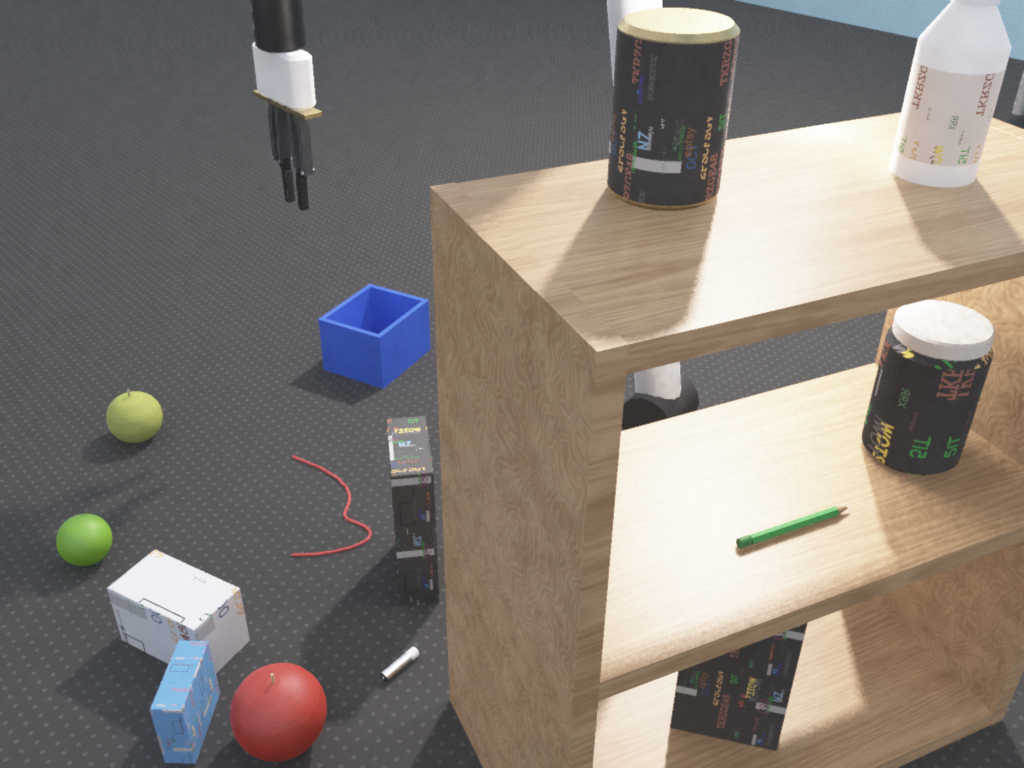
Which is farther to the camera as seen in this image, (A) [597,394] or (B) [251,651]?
(B) [251,651]

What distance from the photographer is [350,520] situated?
45.51 inches

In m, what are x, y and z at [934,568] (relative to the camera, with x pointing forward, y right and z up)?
(0.733, 0.313, -0.137)

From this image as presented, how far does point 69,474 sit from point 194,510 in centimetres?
18.5

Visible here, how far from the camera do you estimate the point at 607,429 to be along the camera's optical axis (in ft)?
1.690

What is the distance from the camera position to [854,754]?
877 millimetres

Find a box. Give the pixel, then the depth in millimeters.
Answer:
(413, 510), 977 millimeters

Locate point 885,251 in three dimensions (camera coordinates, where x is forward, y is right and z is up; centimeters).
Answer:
(58.5, 22.1, 7.8)

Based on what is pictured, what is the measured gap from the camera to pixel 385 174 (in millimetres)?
2086

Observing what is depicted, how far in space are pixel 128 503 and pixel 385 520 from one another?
0.311m

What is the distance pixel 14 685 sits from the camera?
0.955 metres

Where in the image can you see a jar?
(928, 387)

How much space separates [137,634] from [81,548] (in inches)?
5.56

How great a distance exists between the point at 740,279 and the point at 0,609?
874 millimetres

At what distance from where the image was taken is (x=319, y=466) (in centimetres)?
124.1

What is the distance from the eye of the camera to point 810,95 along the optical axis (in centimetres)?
258.1

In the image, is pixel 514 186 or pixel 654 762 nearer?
pixel 514 186

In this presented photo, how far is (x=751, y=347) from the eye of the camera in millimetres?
1501

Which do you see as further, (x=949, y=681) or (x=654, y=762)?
(x=949, y=681)
